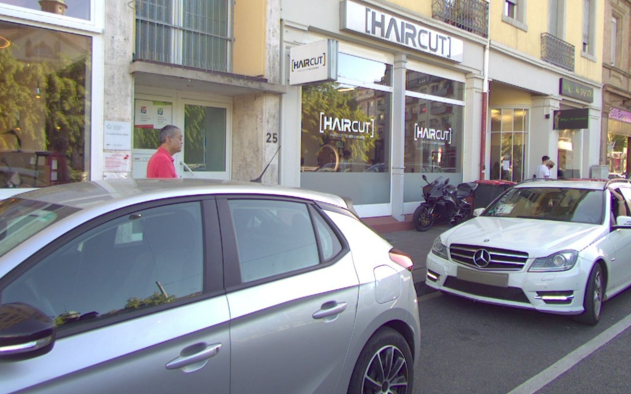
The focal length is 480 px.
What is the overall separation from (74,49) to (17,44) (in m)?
3.38

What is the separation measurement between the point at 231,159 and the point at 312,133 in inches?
291

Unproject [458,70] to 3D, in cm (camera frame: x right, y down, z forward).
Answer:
(349, -300, 1190)

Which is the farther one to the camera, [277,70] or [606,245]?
[277,70]

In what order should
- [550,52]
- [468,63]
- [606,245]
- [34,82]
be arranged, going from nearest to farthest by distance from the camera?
1. [606,245]
2. [34,82]
3. [468,63]
4. [550,52]

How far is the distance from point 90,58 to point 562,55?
1483cm

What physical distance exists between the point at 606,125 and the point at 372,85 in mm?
13391

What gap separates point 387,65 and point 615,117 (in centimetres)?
1363

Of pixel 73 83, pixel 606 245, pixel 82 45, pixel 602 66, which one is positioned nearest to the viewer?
pixel 606 245

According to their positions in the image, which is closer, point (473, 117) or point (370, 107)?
point (370, 107)

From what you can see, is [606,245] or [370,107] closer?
[606,245]

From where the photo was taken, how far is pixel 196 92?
7684 mm

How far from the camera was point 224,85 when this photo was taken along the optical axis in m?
7.24

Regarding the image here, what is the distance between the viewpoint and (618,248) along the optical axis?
544cm

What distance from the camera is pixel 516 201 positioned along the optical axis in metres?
6.60

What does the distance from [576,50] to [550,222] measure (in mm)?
12987

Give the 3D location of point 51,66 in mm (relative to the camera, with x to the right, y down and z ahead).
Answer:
(-4416, -2093, 7738)

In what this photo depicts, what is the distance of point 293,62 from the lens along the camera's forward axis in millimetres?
7824

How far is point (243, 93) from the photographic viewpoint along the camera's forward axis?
315 inches

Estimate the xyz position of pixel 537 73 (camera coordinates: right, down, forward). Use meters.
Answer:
(6.53, -3.52, 14.45)

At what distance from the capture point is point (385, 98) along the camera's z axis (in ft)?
33.3

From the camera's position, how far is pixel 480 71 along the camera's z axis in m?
12.1

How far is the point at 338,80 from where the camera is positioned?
352 inches
